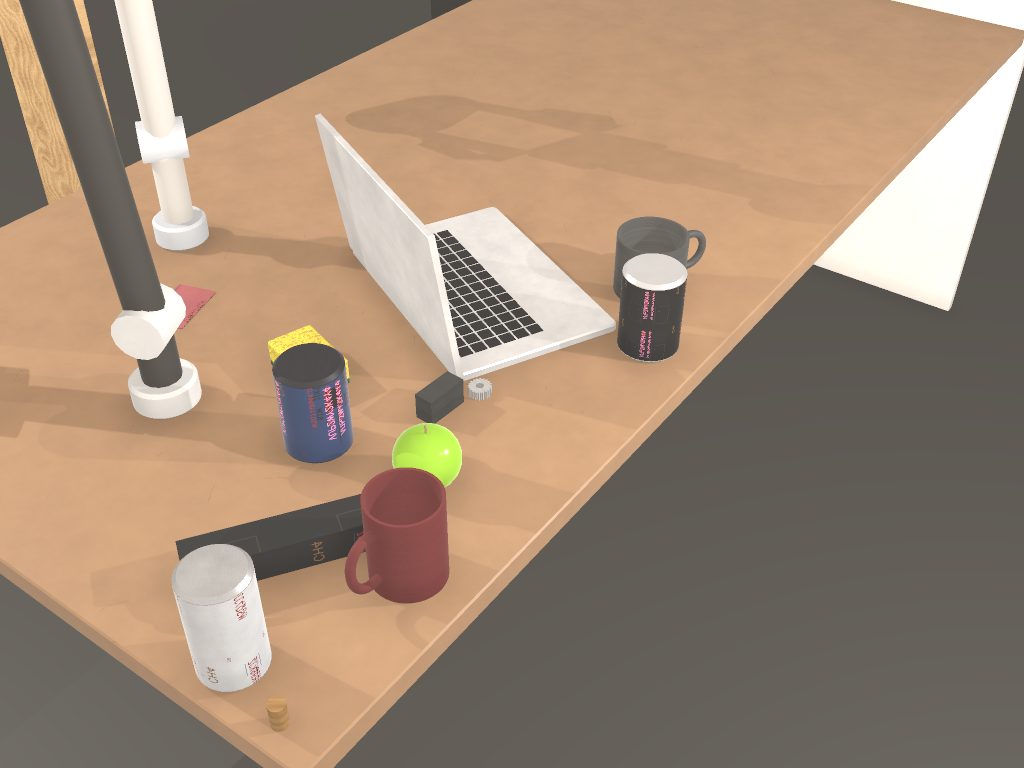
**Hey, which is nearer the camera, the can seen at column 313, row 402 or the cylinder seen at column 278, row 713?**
The cylinder.

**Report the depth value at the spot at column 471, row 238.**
About 1.54 m.

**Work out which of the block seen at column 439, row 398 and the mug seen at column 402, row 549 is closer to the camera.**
The mug.

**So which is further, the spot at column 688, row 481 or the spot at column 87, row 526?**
The spot at column 688, row 481.

